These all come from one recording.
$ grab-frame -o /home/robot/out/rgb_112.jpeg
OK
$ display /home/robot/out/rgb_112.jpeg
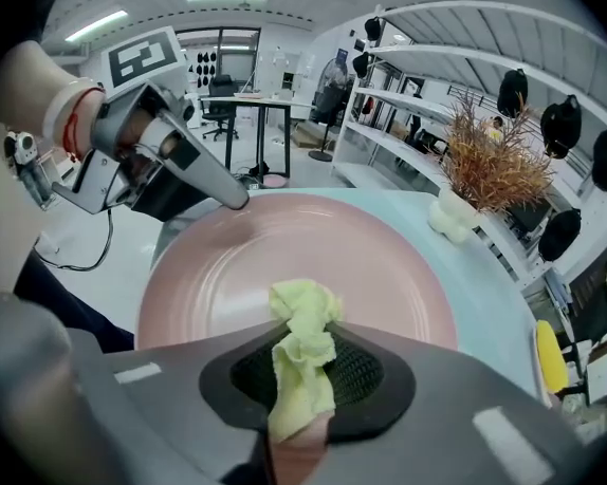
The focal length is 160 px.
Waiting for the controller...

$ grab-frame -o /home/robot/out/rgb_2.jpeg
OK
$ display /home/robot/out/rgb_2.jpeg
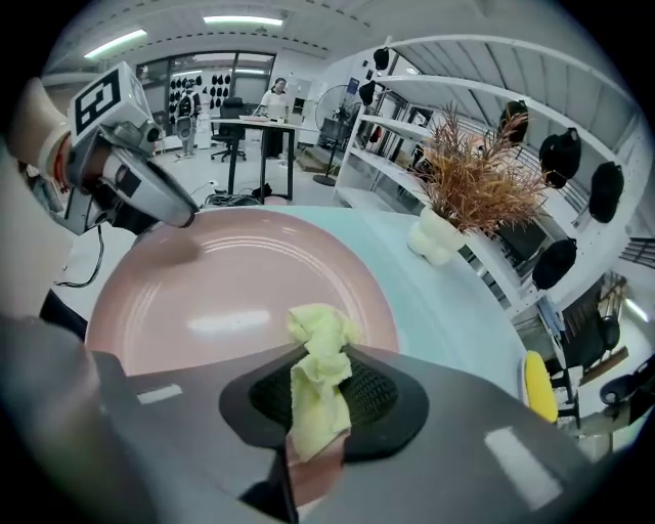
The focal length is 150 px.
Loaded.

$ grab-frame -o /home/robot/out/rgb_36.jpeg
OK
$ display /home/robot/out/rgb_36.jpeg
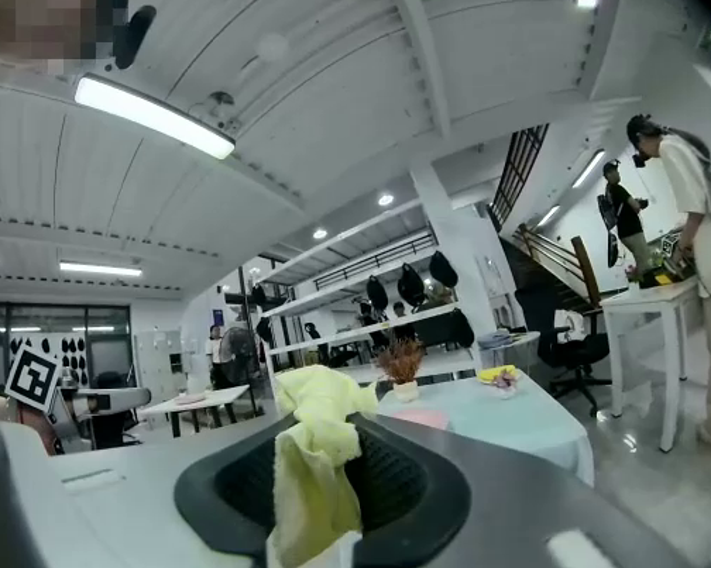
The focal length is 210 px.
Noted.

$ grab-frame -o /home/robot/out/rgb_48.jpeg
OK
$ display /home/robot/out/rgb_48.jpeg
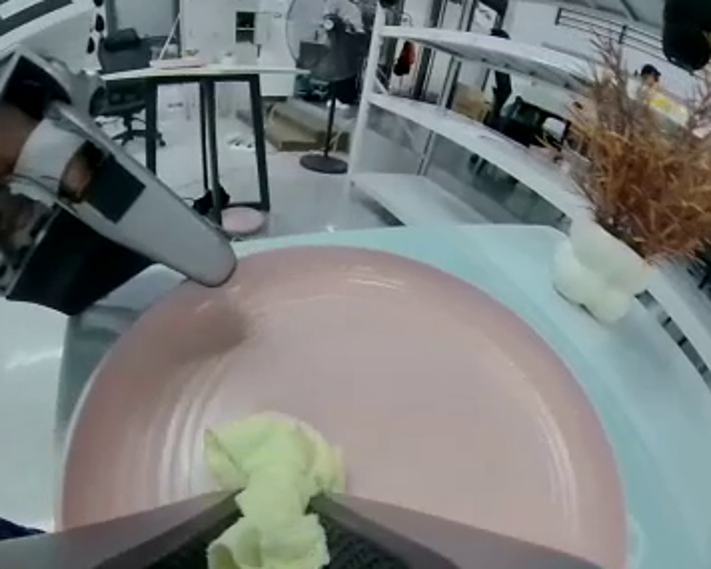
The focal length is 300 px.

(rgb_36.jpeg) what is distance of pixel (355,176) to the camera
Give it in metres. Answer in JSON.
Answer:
{"estimate_m": 2.460}
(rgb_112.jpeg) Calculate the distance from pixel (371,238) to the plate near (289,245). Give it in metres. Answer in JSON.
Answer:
{"estimate_m": 0.095}
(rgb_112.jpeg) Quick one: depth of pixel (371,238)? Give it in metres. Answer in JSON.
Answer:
{"estimate_m": 0.176}
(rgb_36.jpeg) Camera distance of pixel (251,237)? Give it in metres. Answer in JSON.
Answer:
{"estimate_m": 3.076}
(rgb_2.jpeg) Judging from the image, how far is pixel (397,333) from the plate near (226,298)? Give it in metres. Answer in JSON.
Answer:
{"estimate_m": 0.147}
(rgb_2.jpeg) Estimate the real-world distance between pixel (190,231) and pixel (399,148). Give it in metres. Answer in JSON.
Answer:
{"estimate_m": 6.360}
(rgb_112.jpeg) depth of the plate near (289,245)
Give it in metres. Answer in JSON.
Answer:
{"estimate_m": 0.164}
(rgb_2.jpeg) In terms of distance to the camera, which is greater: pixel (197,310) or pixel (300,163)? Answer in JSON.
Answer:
{"estimate": "pixel (300,163)"}
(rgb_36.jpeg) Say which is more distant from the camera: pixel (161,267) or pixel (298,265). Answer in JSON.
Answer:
{"estimate": "pixel (161,267)"}
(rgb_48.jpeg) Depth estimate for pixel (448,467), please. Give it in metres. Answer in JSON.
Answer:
{"estimate_m": 0.132}
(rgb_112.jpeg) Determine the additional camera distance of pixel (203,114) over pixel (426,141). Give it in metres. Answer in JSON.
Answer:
{"estimate_m": 0.291}
